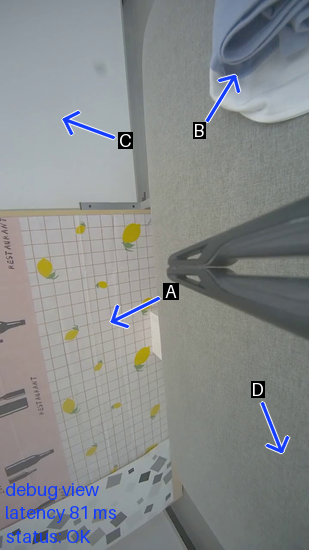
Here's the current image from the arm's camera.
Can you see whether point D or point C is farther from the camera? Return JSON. {"estimate": "point C"}
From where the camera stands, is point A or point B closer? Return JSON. {"estimate": "point B"}
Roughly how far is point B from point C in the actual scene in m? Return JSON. {"estimate_m": 0.861}
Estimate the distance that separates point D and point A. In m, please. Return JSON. {"estimate_m": 0.713}
